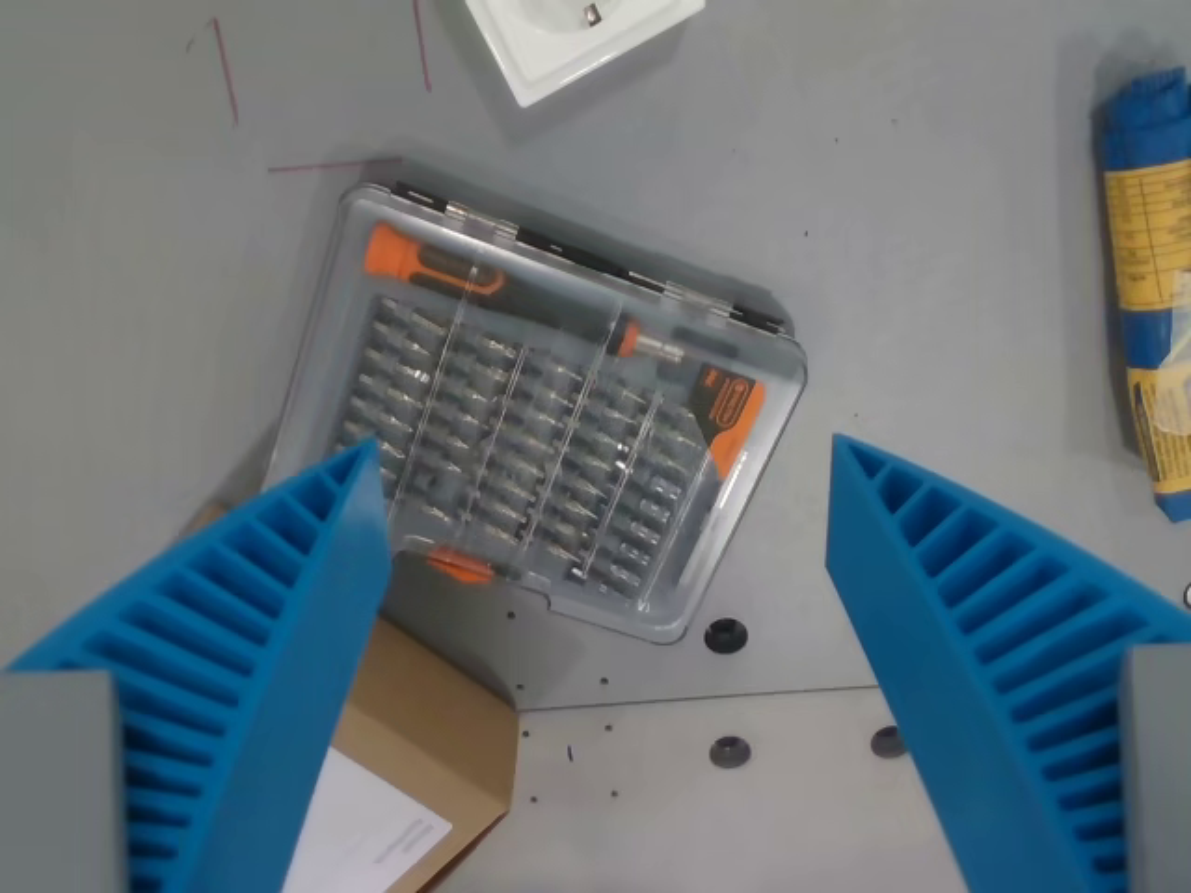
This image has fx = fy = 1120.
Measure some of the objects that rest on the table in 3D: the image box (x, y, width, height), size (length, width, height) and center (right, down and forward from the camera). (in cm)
- clear plastic screwdriver case: [268, 186, 538, 456]; [17.0, 13.2, 2.6]; [-2.4, -0.9, 41.6] cm

